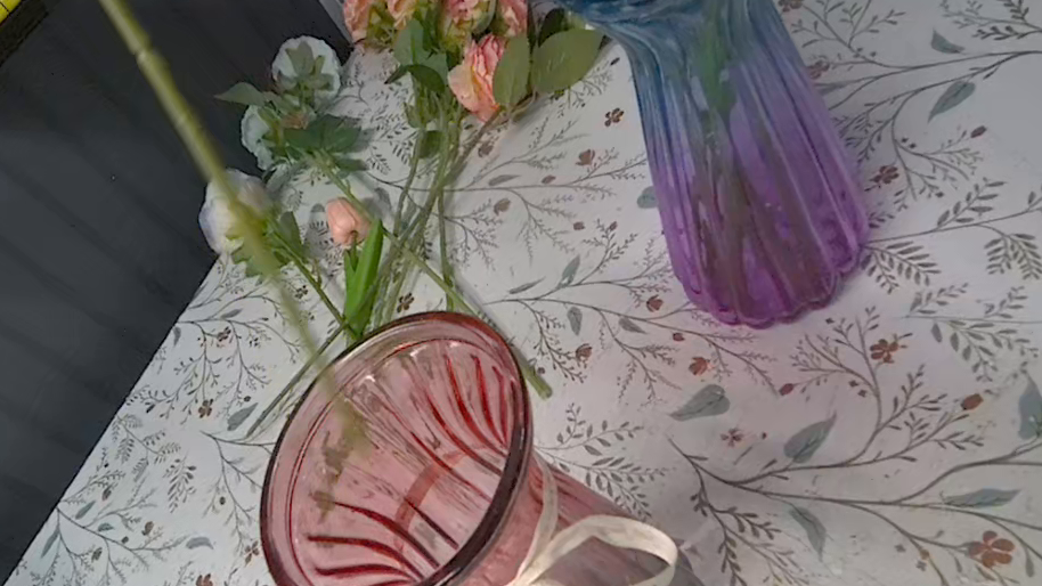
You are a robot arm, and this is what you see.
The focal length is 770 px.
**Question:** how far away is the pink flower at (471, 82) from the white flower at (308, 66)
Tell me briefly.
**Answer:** About 26.9 cm apart.

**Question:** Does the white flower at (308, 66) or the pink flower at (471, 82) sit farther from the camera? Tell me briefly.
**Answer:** the white flower

